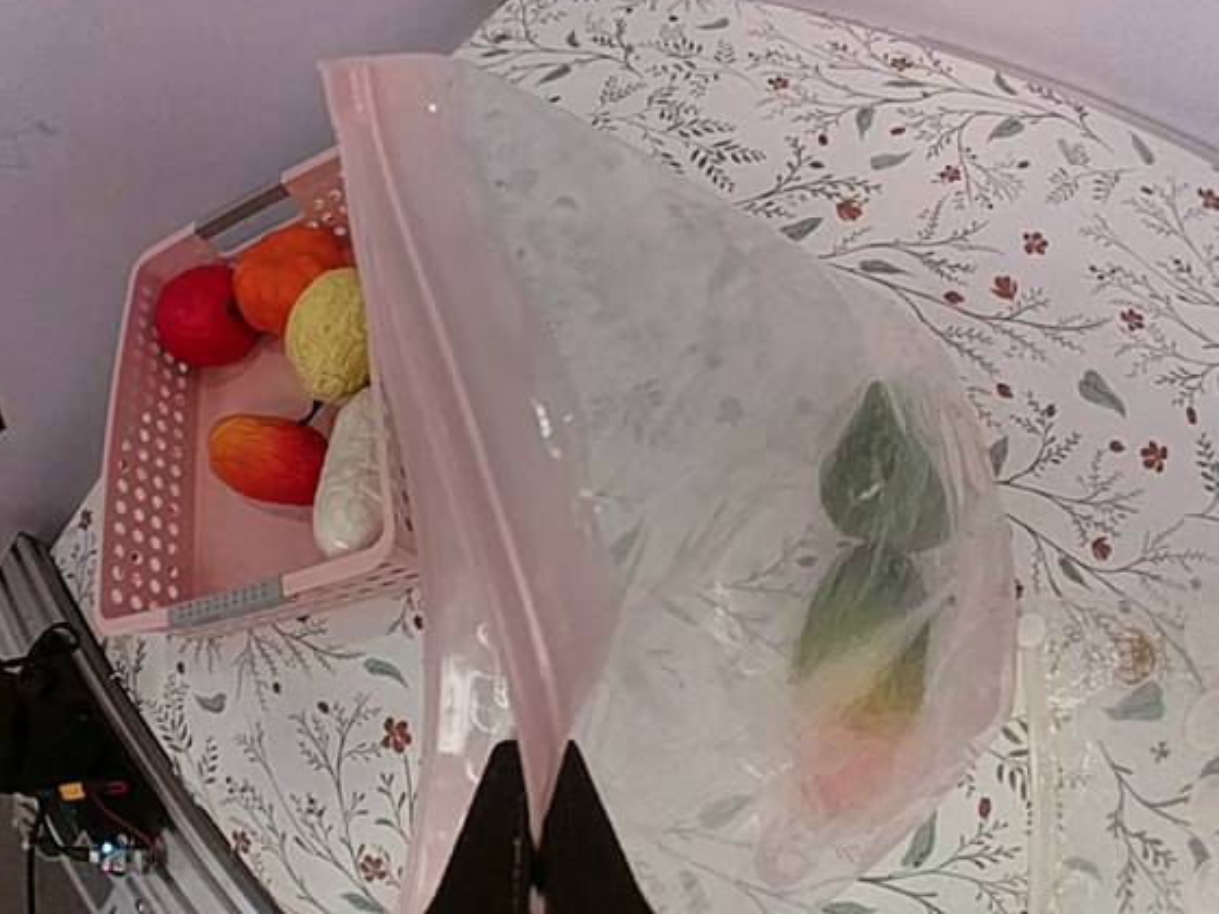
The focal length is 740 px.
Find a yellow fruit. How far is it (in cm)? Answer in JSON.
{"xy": [327, 336], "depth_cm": 41.6}
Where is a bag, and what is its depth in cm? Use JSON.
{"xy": [712, 534], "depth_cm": 34.5}
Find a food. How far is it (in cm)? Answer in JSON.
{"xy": [201, 327], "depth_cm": 49.0}
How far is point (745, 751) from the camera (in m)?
0.29
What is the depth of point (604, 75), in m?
0.54
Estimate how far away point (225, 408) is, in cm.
51.4
